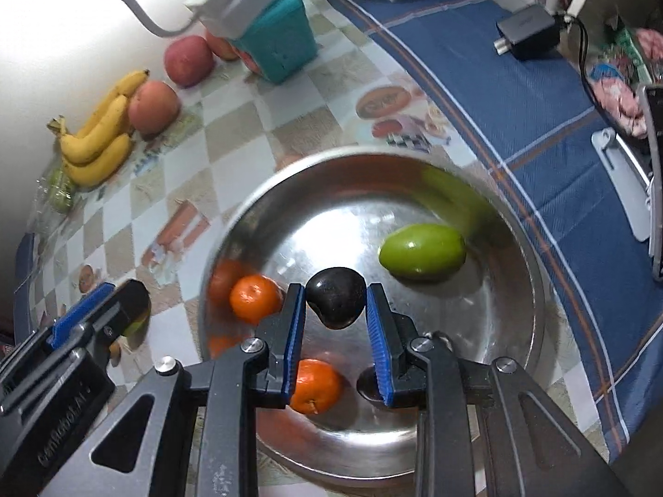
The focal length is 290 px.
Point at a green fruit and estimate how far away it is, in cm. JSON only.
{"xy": [422, 251], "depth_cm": 16.6}
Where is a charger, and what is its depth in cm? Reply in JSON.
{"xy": [526, 31], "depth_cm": 19.4}
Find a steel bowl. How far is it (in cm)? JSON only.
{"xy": [287, 183], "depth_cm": 21.1}
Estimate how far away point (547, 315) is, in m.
0.15
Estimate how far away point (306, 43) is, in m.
0.27
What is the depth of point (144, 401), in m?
0.05
